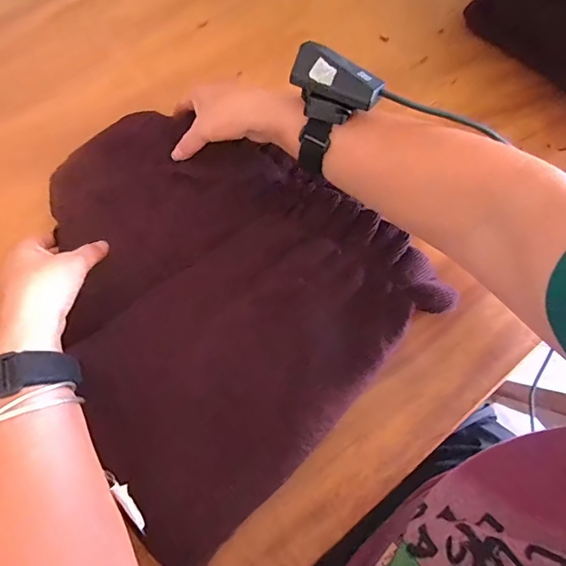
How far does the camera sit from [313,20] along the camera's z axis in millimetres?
497

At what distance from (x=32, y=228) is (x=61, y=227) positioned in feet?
0.248

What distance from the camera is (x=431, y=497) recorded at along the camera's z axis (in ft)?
1.088

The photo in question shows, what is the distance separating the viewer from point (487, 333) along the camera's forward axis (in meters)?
0.362

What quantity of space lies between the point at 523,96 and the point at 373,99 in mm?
220

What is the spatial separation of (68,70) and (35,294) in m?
0.338

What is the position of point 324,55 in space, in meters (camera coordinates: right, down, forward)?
(0.031, -0.168, 0.295)

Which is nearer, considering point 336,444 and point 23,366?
point 23,366

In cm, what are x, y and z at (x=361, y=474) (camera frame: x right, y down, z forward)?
(6.2, 14.8, 32.9)

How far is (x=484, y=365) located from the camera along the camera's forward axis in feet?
1.155

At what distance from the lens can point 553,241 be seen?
9.90 inches

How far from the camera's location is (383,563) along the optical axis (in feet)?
1.116

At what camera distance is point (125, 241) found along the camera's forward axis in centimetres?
39.9

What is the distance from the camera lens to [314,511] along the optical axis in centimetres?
32.4

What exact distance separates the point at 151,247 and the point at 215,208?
0.236ft

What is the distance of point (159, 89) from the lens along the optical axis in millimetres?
483

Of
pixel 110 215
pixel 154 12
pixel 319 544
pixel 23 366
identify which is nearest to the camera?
pixel 23 366

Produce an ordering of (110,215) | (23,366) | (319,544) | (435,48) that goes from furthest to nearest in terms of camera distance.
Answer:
1. (435,48)
2. (110,215)
3. (319,544)
4. (23,366)

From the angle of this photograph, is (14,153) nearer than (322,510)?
No

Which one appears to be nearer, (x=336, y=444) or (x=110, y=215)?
(x=336, y=444)

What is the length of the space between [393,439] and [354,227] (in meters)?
0.186

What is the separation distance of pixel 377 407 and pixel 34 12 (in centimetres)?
62.1

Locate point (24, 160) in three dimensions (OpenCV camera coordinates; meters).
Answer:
(-0.286, -0.137, 0.460)
